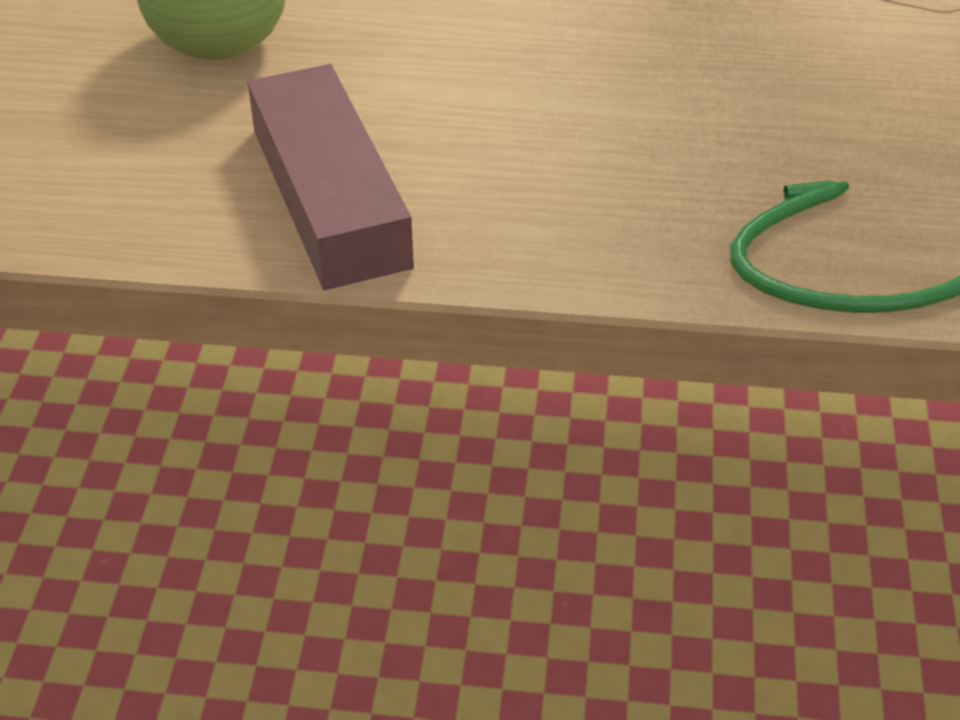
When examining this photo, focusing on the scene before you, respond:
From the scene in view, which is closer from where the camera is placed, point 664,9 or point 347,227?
point 347,227

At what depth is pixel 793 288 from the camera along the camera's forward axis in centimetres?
52.2

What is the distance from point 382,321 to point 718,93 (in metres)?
0.186

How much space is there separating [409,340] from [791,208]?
0.498ft

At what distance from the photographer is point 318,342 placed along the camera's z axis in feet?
1.785

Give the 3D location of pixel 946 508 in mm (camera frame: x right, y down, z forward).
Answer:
(405, 129, 1287)

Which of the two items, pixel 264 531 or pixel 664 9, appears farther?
pixel 264 531

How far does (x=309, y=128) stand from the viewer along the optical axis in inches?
22.04

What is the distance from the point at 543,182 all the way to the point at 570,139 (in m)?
0.030

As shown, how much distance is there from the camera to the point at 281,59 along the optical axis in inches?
25.04

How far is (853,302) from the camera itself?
51.8 centimetres

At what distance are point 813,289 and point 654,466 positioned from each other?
31.56 inches

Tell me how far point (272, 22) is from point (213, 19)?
0.029m

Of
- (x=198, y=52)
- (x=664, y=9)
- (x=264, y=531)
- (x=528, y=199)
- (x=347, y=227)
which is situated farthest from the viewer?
(x=264, y=531)

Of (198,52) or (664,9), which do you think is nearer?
(198,52)

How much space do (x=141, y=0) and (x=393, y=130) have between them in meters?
0.118

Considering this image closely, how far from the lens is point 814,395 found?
1384mm

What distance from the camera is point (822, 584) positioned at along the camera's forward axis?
1.231 m

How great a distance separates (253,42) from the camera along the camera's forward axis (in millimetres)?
620

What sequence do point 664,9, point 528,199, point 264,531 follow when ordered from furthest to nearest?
point 264,531, point 664,9, point 528,199

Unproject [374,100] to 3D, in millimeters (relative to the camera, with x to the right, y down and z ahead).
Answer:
(-44, -108, 614)

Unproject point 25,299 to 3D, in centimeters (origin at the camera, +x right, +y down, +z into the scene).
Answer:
(-16.7, -2.2, 54.6)

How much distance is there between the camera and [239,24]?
0.606 m
